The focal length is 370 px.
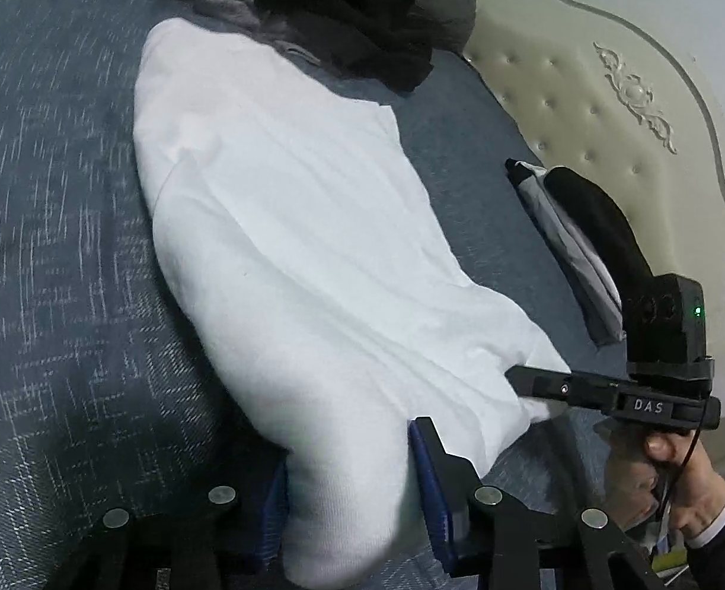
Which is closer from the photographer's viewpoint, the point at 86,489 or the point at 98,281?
the point at 86,489

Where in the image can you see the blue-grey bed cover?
(9, 279)

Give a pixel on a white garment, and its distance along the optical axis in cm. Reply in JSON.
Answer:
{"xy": [305, 256], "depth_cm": 17.7}

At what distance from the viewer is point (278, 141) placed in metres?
0.21

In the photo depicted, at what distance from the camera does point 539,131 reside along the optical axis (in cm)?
90.3

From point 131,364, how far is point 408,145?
355mm

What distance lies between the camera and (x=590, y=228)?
0.54 metres

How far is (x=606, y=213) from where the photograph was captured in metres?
0.55

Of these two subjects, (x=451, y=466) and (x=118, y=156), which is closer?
(x=451, y=466)

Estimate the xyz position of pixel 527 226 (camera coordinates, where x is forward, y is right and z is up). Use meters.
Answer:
(0.578, 0.282, 0.121)

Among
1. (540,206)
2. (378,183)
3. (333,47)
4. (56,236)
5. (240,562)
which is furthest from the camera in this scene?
(540,206)

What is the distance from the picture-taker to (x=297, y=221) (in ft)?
0.61

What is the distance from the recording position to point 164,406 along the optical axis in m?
0.13

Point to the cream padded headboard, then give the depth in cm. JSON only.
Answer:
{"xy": [619, 101], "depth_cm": 71.9}

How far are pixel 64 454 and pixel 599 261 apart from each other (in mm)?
685

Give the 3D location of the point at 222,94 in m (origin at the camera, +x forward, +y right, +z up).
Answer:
(0.190, -0.084, 0.125)

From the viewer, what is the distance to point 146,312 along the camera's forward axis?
0.14 metres

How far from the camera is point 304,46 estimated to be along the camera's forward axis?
350mm

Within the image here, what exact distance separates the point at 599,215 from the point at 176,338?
0.66 metres

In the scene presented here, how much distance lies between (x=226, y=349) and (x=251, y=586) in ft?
0.33
